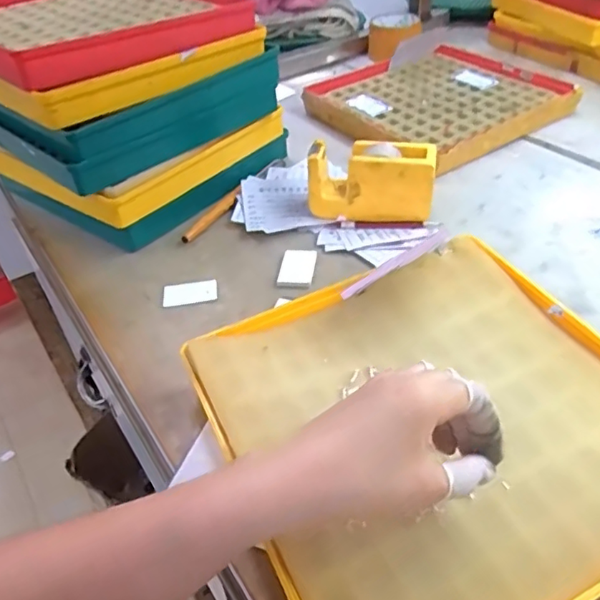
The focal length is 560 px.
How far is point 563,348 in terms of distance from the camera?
41.1cm

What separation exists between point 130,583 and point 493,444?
0.655 ft

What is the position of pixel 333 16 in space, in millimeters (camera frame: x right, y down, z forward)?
(60, -510, 1014)

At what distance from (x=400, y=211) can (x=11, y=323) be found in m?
1.390

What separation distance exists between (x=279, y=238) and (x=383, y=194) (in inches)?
4.65

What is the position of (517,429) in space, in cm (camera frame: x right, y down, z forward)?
(14.2, 8.4, 36.8)

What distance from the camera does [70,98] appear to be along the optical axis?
1.659ft

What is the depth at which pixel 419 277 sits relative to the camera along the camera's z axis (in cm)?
46.9

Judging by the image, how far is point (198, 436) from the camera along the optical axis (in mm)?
413

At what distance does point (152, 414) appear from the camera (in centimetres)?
43.4

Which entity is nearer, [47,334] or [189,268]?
[189,268]

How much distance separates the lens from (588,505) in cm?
32.6

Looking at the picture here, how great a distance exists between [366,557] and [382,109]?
63.4 centimetres

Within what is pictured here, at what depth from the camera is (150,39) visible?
54.2cm

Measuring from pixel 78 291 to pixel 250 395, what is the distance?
0.260 m

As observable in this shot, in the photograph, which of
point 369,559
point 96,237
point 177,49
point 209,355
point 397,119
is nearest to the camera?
point 369,559

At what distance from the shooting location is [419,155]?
0.576 m

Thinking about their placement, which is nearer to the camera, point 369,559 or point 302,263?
point 369,559

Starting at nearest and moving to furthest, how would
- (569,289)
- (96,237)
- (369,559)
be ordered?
(369,559), (569,289), (96,237)

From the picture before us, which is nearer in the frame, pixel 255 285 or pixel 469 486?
pixel 469 486

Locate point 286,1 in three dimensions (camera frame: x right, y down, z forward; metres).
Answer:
(-0.025, -0.543, 1.024)

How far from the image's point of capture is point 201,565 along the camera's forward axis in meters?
0.282

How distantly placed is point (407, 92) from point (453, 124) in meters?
0.122
